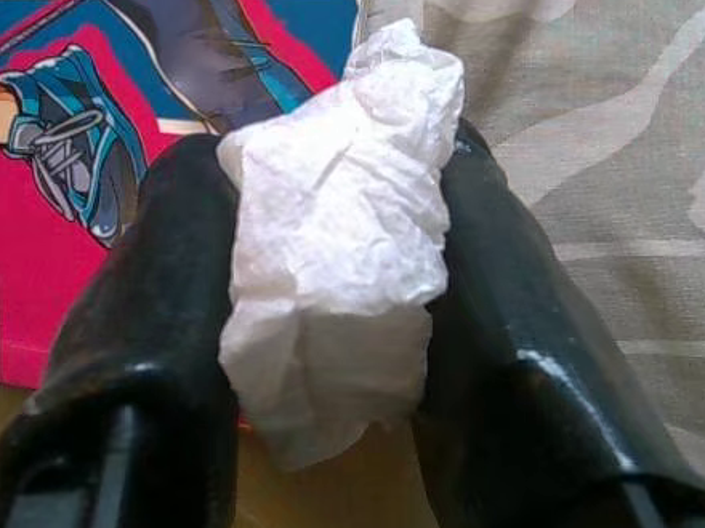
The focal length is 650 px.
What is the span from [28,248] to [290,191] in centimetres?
7.0

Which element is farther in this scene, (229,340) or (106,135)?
(106,135)

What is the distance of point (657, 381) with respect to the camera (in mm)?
103

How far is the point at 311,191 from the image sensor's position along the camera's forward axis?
2.39 inches

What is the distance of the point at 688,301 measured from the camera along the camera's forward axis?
0.335 feet

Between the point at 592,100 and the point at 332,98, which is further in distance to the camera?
the point at 592,100

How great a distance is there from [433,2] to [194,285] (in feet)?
0.24

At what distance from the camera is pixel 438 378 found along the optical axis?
0.06 meters

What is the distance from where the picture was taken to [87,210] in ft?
0.35

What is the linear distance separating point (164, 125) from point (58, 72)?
0.03 meters

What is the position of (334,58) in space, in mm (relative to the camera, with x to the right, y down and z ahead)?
(-3, -33, 102)

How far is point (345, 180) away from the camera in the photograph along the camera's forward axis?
0.06m

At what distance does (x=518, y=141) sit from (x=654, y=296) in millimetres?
32

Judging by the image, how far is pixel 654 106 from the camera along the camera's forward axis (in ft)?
0.35

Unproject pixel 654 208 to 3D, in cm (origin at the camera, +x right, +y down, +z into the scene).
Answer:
(4.7, -0.9, 10.5)

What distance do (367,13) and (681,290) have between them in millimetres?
65

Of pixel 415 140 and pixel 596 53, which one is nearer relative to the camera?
pixel 415 140

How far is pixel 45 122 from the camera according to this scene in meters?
0.11

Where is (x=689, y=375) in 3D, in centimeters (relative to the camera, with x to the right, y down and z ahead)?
(5.0, 1.7, 10.2)

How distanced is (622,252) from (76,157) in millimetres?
93

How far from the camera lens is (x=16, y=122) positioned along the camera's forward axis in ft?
0.37
